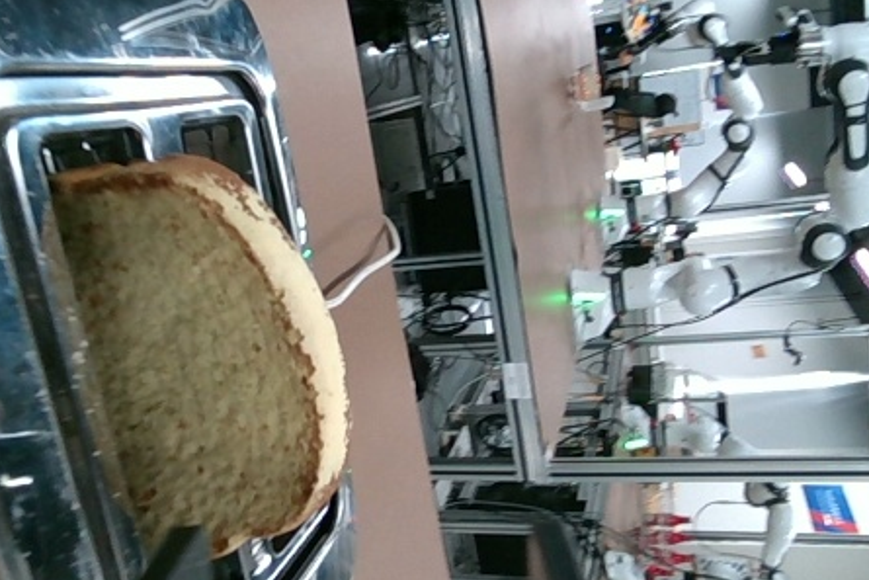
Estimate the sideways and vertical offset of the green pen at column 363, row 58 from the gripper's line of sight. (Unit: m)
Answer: Not visible
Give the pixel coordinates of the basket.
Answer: Not in the image
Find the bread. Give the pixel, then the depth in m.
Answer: column 192, row 352, 0.181 meters
